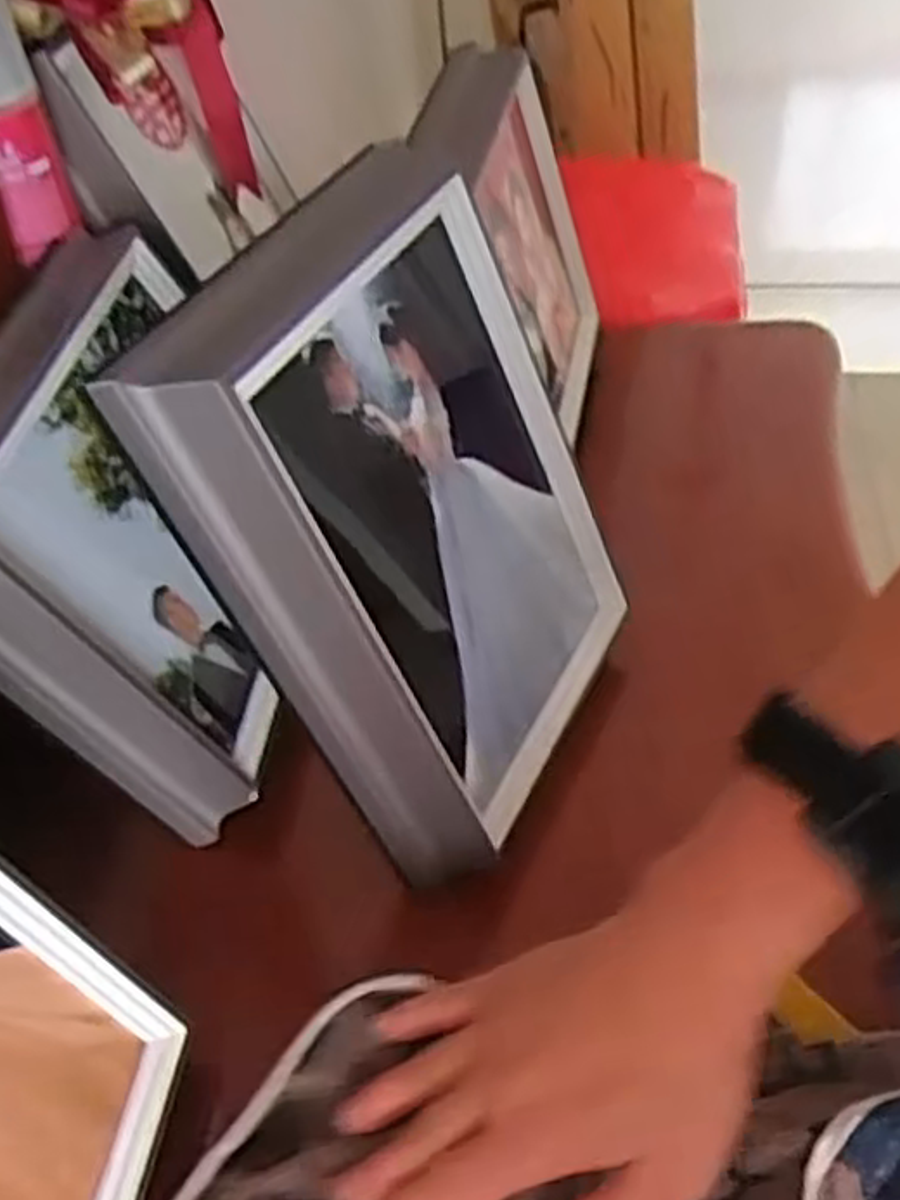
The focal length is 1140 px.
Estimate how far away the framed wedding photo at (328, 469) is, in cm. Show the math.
Edge pixels: (175, 311), (512, 829)
Real size ~ 23.8 cm
Size in pixels = sqrt((512 - 175)**2 + (829 - 311)**2) = 618 px
Depth = focal length * real size / size in pixels = 1140 * 23.8 / 618 = 43.9 cm
